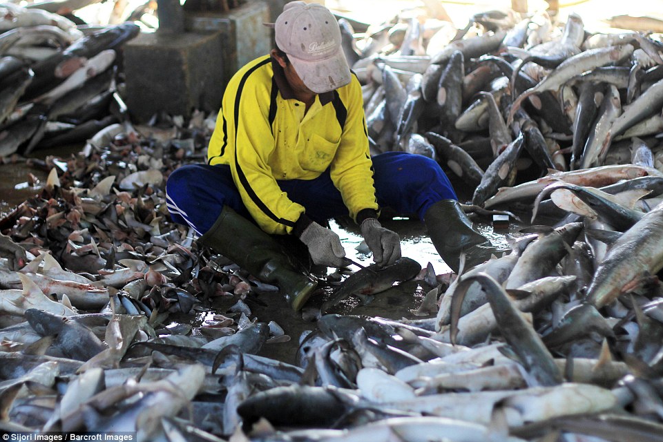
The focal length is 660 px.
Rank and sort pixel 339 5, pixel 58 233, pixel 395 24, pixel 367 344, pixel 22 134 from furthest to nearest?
pixel 339 5 → pixel 395 24 → pixel 22 134 → pixel 58 233 → pixel 367 344

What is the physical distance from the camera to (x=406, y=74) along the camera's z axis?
6.17 metres

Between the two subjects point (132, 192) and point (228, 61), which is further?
point (228, 61)

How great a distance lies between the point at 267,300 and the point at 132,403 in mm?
1533

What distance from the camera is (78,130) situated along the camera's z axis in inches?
257

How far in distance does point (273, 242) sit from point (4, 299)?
4.19 ft

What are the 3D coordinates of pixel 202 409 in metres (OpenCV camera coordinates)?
(-0.41, 0.60, 2.10)

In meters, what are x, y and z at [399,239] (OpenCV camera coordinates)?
(0.38, 0.11, 3.68)

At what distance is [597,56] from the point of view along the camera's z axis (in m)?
5.18

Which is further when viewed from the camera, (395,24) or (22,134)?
(395,24)

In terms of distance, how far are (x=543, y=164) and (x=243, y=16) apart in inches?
151

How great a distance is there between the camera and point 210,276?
3543mm

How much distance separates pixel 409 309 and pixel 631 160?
2380 mm

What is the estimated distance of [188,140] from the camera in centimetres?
621

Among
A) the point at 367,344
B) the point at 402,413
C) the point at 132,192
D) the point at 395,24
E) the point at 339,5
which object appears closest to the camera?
the point at 402,413

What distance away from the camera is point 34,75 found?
670 cm

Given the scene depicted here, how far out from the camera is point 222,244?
3.40 metres

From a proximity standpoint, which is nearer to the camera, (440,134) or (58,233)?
(58,233)

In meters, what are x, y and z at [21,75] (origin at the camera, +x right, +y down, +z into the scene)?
(-2.95, -1.39, 6.34)

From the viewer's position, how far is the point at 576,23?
6148 mm

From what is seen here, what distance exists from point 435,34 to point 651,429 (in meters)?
7.22

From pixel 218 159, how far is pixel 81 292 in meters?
1.01

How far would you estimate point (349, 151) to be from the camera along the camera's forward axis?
12.0 feet
